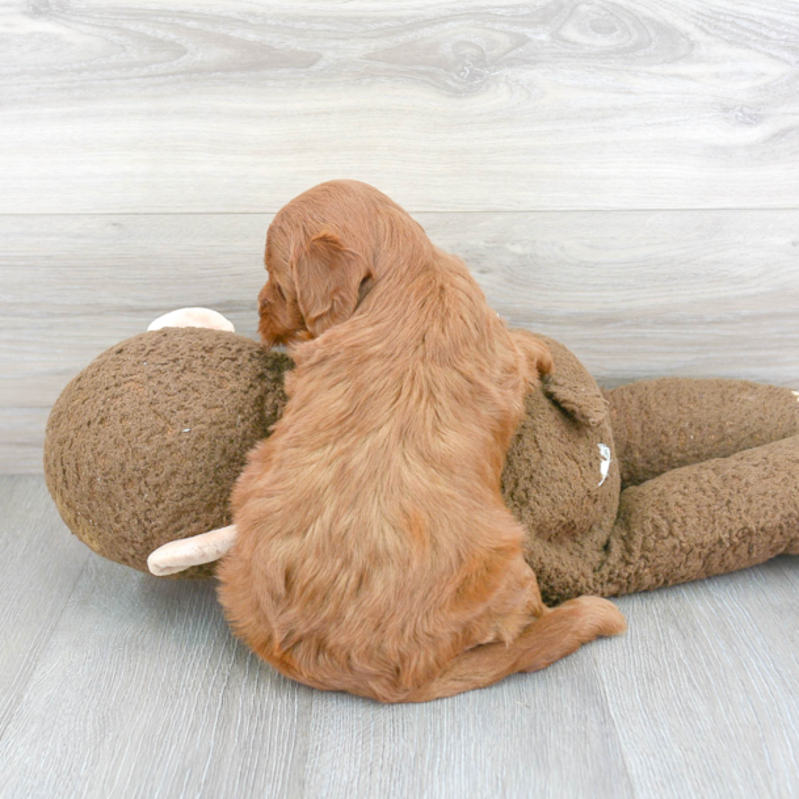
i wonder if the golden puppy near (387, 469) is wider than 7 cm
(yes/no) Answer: Yes
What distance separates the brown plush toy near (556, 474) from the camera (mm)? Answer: 761
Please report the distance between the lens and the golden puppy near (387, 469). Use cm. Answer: 66.9
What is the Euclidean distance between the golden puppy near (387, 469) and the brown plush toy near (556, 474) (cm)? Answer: 14.0
